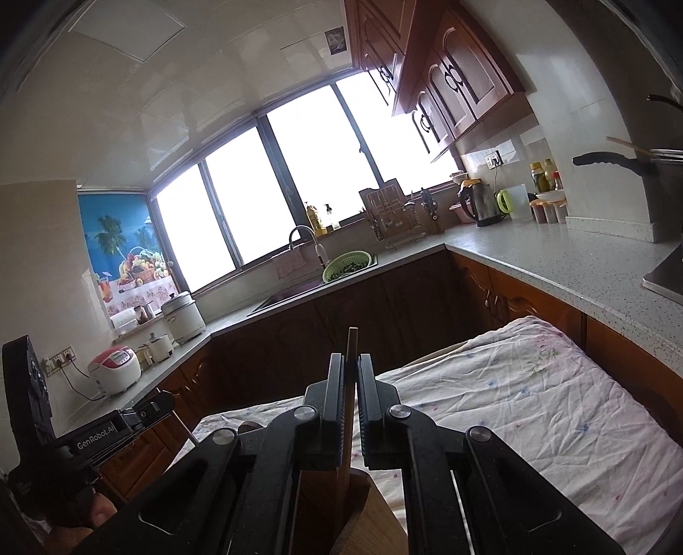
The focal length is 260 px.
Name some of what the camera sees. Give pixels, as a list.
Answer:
- wooden stick (352,342)

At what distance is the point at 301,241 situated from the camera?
1859mm

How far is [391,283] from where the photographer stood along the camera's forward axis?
4.138 ft

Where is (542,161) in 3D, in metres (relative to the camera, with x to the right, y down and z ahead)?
(0.864, -0.585, 0.813)

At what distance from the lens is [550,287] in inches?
15.73

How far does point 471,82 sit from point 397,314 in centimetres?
112.4

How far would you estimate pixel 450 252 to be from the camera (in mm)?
1158

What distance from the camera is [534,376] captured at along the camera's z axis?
28.8 centimetres

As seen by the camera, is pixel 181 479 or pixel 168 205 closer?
pixel 181 479

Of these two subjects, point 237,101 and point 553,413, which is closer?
point 553,413

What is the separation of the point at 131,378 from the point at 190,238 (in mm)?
1539

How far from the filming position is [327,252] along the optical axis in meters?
1.761

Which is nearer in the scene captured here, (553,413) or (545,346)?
(553,413)

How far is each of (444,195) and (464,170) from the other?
0.408 metres

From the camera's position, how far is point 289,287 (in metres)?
1.861

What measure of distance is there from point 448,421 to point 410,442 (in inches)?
11.59

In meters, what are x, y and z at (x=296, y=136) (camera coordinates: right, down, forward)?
(-0.402, -1.255, 1.818)

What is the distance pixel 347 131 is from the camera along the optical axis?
1.775 m
